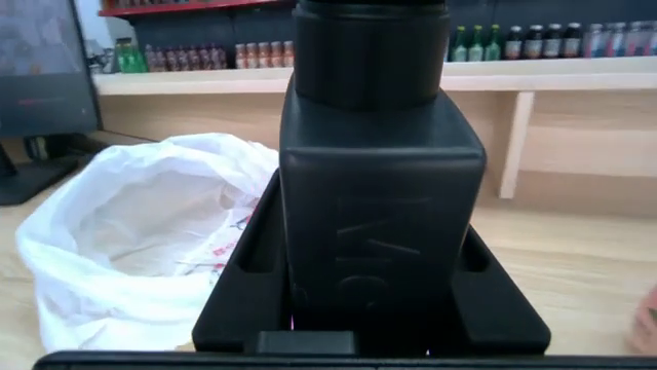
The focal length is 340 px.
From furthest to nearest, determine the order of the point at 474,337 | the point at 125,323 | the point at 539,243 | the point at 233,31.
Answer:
the point at 233,31
the point at 539,243
the point at 125,323
the point at 474,337

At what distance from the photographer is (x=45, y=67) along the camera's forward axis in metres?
0.57

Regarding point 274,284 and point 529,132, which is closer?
point 274,284

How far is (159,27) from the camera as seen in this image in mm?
2107

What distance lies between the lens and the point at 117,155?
1.349 ft

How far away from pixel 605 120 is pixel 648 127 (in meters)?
0.05

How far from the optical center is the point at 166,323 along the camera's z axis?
298 mm

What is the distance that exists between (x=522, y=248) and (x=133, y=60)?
2.13 metres

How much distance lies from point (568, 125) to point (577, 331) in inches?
13.09

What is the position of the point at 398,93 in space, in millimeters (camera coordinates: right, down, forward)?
(14, -18, 64)

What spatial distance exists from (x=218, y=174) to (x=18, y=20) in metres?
0.44

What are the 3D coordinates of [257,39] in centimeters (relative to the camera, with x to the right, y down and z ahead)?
(-42.0, -89.9, 203.5)

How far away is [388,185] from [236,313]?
0.133ft

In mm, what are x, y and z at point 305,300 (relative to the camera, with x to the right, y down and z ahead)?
(-4, 25, 72)

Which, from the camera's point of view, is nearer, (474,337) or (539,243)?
(474,337)

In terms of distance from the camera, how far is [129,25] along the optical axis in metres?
2.05

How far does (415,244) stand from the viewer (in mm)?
64

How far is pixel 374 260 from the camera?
0.07 metres

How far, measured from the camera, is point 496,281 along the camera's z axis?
77mm

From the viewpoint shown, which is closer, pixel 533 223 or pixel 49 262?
pixel 49 262

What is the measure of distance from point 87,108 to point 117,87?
64mm

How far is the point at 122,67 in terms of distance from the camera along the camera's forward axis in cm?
184.3

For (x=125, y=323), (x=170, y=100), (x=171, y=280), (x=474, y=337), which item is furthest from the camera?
(x=170, y=100)
